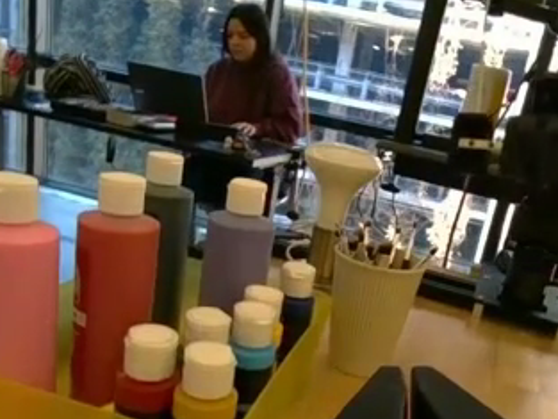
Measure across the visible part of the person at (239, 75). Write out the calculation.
Physical size ≈ 36.2 cm
Opposite edges: (205, 75), (291, 75)
Size in the image = 291 - 205 = 86 px
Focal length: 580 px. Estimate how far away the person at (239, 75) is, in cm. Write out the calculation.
Depth = focal length * physical size / size in the image = 580 * 36.2 / 86 = 244.1 cm
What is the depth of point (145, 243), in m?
0.360
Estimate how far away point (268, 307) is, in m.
0.373
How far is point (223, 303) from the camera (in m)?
0.428
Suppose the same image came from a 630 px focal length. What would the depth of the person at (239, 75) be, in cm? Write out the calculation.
Depth = focal length * physical size / size in the image = 630 * 36.2 / 86 = 265.2 cm
